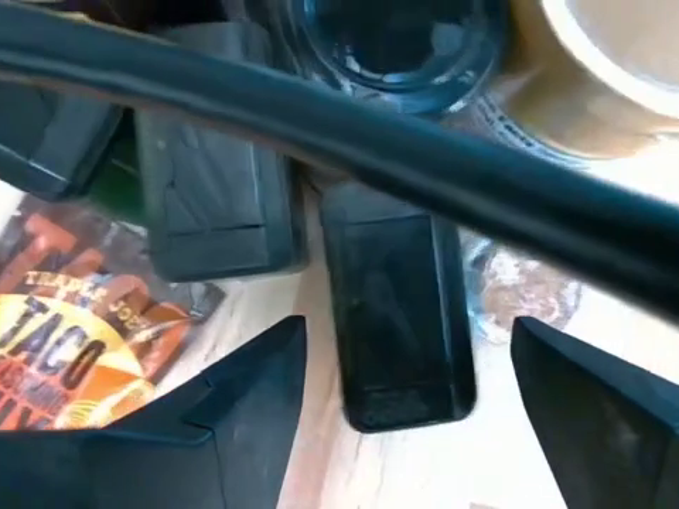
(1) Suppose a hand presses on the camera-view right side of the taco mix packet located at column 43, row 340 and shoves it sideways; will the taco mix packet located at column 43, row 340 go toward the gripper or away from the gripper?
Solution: Away from the gripper.
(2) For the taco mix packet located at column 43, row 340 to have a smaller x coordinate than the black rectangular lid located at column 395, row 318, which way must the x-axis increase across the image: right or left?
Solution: Right.
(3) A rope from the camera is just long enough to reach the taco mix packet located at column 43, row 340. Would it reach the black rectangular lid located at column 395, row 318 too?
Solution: Yes.
